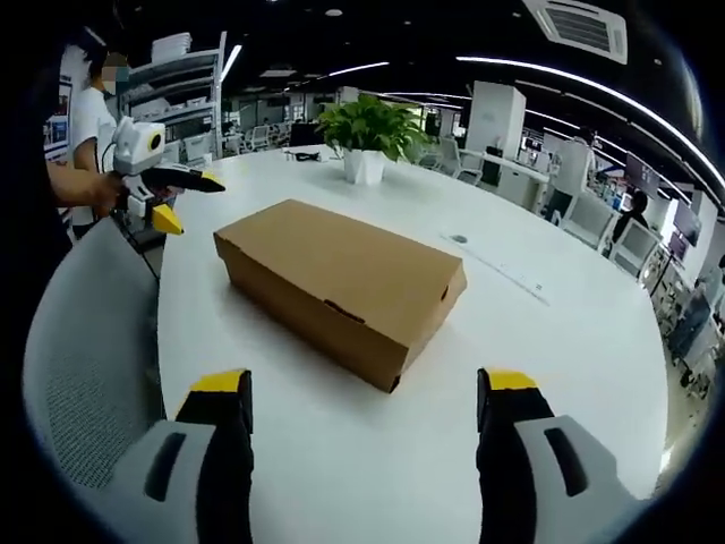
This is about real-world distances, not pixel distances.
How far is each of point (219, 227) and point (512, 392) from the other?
613 mm

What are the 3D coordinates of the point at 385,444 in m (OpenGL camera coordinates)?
(0.020, -0.162, -0.175)

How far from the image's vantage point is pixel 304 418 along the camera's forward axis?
192mm

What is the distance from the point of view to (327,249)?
0.867 ft

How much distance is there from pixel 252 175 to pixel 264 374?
95.0 cm

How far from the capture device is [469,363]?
0.254 m

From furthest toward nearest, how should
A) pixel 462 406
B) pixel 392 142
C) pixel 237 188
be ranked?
pixel 237 188 > pixel 392 142 > pixel 462 406

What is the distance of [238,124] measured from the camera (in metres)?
5.030

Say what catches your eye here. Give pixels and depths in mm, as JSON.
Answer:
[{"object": "potted plant", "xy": [367, 136], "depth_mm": 683}]

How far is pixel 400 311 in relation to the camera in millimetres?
193

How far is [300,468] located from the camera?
0.490 ft

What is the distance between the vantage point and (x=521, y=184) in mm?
2382

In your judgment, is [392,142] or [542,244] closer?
[542,244]

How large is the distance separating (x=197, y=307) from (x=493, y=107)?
607.7 cm

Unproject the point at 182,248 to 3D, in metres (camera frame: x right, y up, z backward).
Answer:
(-0.397, 0.043, -0.415)

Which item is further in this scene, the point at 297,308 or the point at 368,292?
the point at 297,308

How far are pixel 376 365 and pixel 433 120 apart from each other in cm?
675.9

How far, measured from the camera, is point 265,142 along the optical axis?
4.820 m
